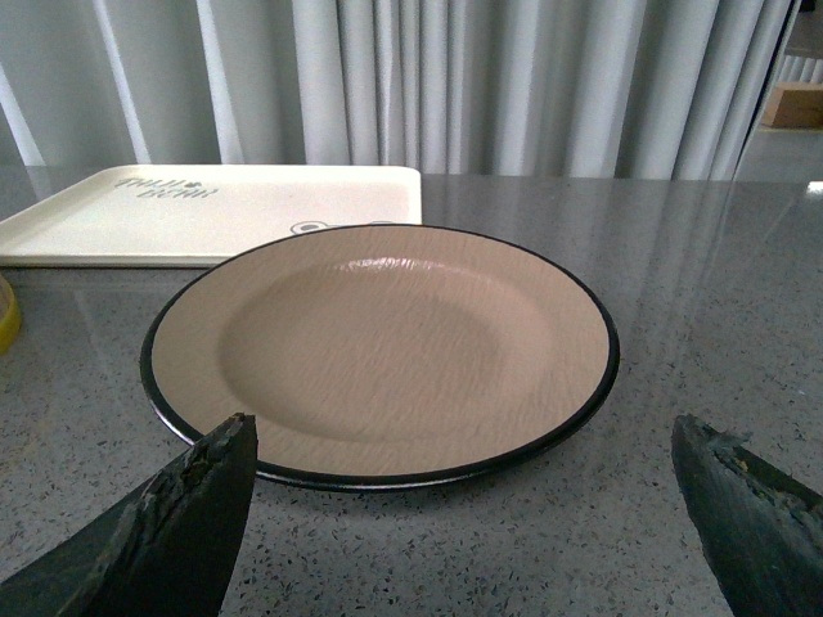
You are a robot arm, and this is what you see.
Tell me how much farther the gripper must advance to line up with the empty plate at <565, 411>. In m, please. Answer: 0.075 m forward.
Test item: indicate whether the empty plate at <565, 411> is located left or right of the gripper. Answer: Right for the empty plate at <565, 411>.
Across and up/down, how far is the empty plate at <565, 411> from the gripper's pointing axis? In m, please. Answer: Move the gripper 0.050 m right and 0.060 m down.
